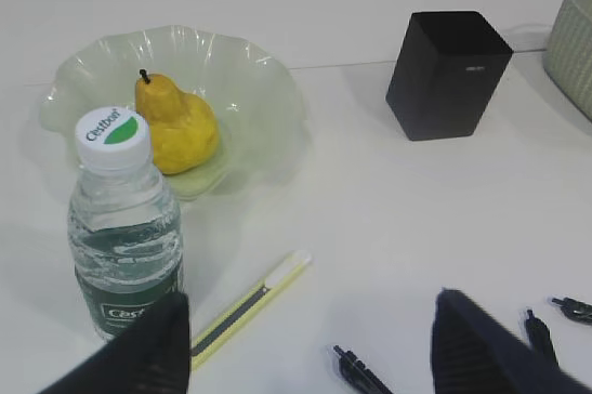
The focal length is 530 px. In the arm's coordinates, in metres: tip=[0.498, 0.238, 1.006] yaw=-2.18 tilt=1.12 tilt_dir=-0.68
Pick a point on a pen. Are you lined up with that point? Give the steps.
Pen: pixel (359, 377)
Going straight down, the gripper lands: below the image
Offset right in the image: about 0.073 m
Offset up in the image: about 0.093 m
Image right, in the arm's axes = (cos(yaw), sin(yaw)) = (cos(-2.18), sin(-2.18)) = (-0.572, -0.820)
Image up, in the arm's axes = (-sin(yaw), cos(yaw)) = (0.820, -0.572)
Move = offset right * image right + offset up * image up = 0.073 * (-0.572, -0.820) + 0.093 * (0.820, -0.572) = (0.035, -0.113) m
New position = tip + move = (0.498, 0.238) + (0.035, -0.113) = (0.533, 0.125) m
Distance to move = sqrt(0.035^2 + (-0.113)^2) = 0.118 m
Lined up (within 0.02 m)? 0.118 >= 0.02, so no
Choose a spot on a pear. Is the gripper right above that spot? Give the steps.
Pear: pixel (184, 130)
Going straight down, the gripper lands: below the image
Offset right in the image: about -0.071 m
Offset up in the image: about 0.266 m
Image right, in the arm's axes = (cos(yaw), sin(yaw)) = (cos(-2.18), sin(-2.18)) = (-0.572, -0.820)
Image up, in the arm's axes = (-sin(yaw), cos(yaw)) = (0.820, -0.572)
Move = offset right * image right + offset up * image up = -0.071 * (-0.572, -0.820) + 0.266 * (0.820, -0.572) = (0.259, -0.094) m
New position = tip + move = (0.498, 0.238) + (0.259, -0.094) = (0.757, 0.144) m
Distance to move = sqrt(0.259^2 + (-0.094)^2) = 0.276 m
Lined up (within 0.02 m)? 0.276 >= 0.02, so no
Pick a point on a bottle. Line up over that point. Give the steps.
Bottle: pixel (123, 214)
Going straight down, the gripper lands: below the image
Offset right in the image: about -0.075 m
Offset up in the image: about 0.110 m
Image right, in the arm's axes = (cos(yaw), sin(yaw)) = (cos(-2.18), sin(-2.18)) = (-0.572, -0.820)
Image up, in the arm's axes = (-sin(yaw), cos(yaw)) = (0.820, -0.572)
Move = offset right * image right + offset up * image up = -0.075 * (-0.572, -0.820) + 0.110 * (0.820, -0.572) = (0.133, -0.001) m
New position = tip + move = (0.498, 0.238) + (0.133, -0.001) = (0.631, 0.237) m
Distance to move = sqrt(0.133^2 + (-0.001)^2) = 0.133 m
Lined up before the move (within 0.02 m)? 0.133 >= 0.02, so no
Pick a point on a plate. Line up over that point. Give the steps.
Plate: pixel (251, 92)
Going straight down, the gripper lands: below the image
Offset right in the image: about -0.021 m
Offset up in the image: about 0.361 m
Image right, in the arm's axes = (cos(yaw), sin(yaw)) = (cos(-2.18), sin(-2.18)) = (-0.572, -0.820)
Image up, in the arm's axes = (-sin(yaw), cos(yaw)) = (0.820, -0.572)
Move = offset right * image right + offset up * image up = -0.021 * (-0.572, -0.820) + 0.361 * (0.820, -0.572) = (0.308, -0.189) m
New position = tip + move = (0.498, 0.238) + (0.308, -0.189) = (0.806, 0.049) m
Distance to move = sqrt(0.308^2 + (-0.189)^2) = 0.361 m
Lined up before the move (within 0.02 m)? 0.361 >= 0.02, so no
